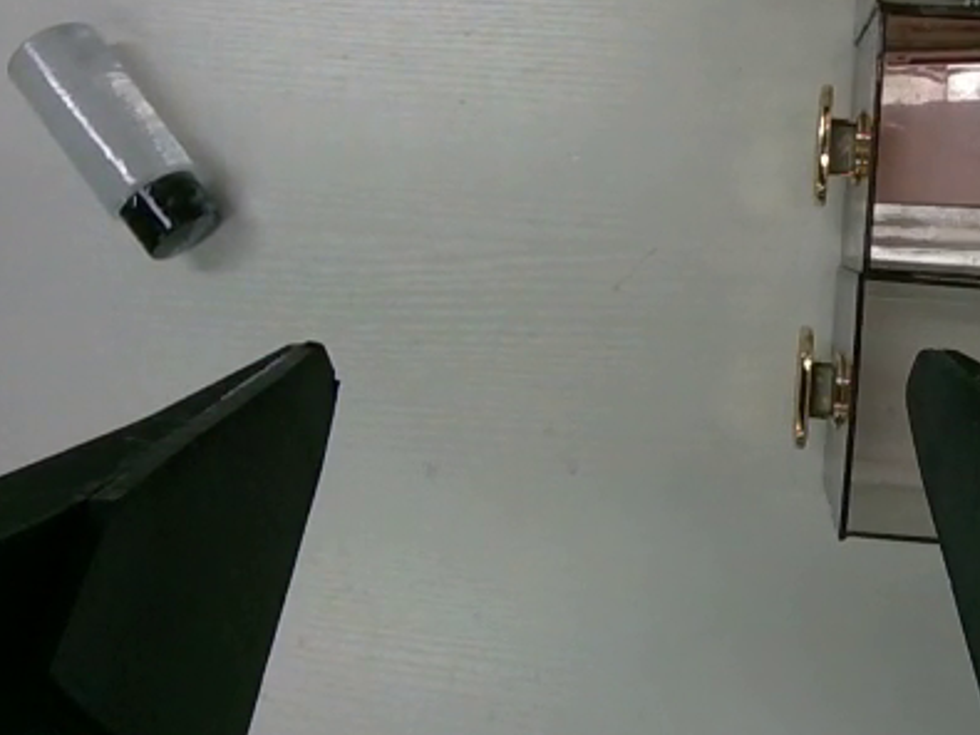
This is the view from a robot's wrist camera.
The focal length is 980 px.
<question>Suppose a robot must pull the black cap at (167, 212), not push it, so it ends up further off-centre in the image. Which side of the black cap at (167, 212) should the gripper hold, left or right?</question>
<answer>left</answer>
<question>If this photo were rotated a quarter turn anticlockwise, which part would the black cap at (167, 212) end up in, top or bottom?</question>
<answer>bottom</answer>
